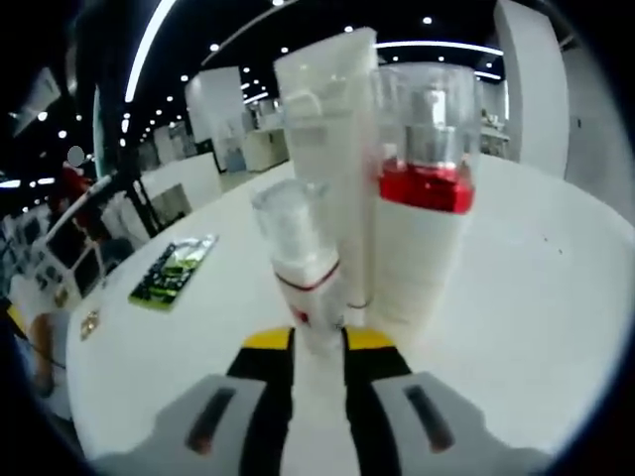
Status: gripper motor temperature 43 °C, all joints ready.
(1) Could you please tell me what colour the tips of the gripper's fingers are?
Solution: Yellow
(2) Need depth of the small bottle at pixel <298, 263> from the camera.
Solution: Approx. 89 mm.
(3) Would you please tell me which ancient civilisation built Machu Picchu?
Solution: The Inca
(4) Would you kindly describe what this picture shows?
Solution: A gripper with two fingers is reaching towards some bottles and a tube on a white table, with a flat packet off to the left and a large room with a dark ceiling behind.
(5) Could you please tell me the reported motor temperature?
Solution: 43 °C
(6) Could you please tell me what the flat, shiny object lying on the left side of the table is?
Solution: It appears to be a small packet or pouch.
